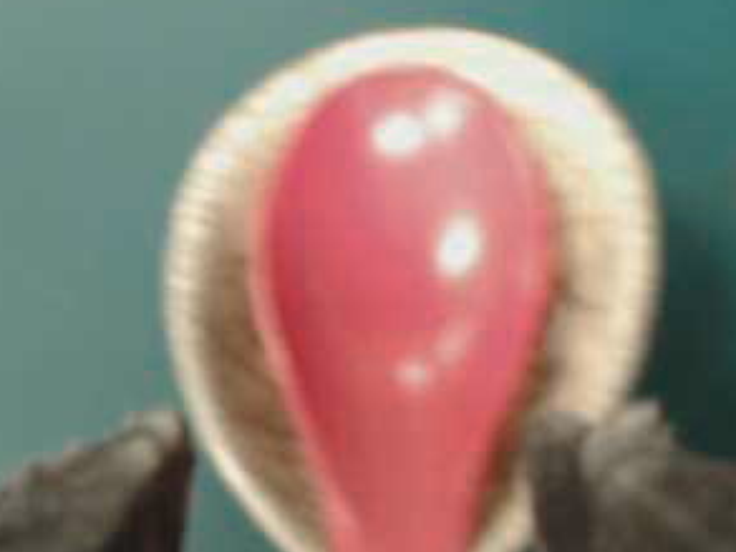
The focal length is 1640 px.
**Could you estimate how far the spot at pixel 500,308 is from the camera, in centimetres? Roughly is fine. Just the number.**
21

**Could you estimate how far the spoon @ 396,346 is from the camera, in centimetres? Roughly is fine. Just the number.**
21

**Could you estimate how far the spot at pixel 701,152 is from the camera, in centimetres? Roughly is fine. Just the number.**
26

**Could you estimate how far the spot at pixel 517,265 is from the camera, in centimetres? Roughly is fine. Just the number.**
21

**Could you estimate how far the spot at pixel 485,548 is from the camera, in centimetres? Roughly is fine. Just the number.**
19

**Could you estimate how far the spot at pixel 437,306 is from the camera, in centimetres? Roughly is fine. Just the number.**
21

